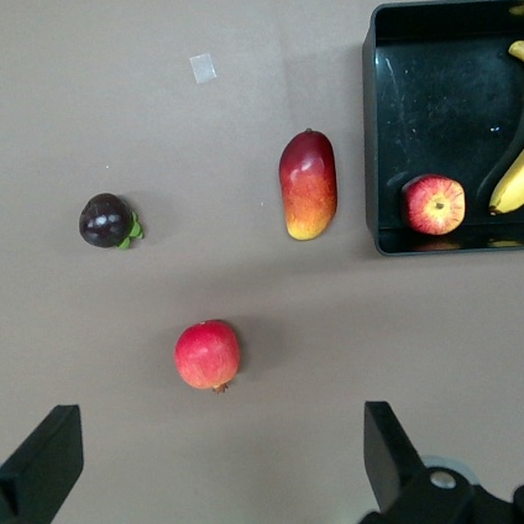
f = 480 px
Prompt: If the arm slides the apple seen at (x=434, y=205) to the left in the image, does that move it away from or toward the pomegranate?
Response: toward

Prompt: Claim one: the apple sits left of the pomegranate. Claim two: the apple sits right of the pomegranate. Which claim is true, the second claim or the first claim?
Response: the second claim

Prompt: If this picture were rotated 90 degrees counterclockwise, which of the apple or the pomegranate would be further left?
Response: the apple

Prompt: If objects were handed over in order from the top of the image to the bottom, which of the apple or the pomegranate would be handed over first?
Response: the apple

